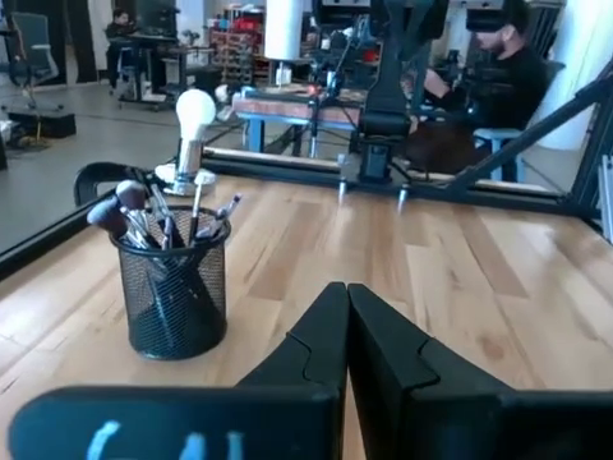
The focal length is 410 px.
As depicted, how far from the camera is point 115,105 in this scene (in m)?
5.098

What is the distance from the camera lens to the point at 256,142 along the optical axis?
1.846 meters

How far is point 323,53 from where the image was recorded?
1764mm

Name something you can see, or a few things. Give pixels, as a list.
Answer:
- black mesh cup [173, 297]
- person [508, 73]

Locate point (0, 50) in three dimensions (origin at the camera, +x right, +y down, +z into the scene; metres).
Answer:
(-2.878, -1.691, 3.932)

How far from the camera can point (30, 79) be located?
4134 mm

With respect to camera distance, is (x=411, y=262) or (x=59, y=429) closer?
(x=59, y=429)

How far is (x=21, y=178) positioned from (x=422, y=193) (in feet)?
10.872

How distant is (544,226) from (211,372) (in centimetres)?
57.8

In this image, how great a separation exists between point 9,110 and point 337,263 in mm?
4305

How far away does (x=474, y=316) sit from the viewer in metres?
0.409

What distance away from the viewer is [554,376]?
33.6 cm

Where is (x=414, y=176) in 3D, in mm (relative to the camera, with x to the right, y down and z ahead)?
(200, -98, 764)

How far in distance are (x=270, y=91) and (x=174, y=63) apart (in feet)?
11.841

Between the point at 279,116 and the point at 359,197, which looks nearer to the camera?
the point at 359,197

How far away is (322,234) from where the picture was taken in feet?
1.850

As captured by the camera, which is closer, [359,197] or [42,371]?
[42,371]

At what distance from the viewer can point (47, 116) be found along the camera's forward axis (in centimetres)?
375.0
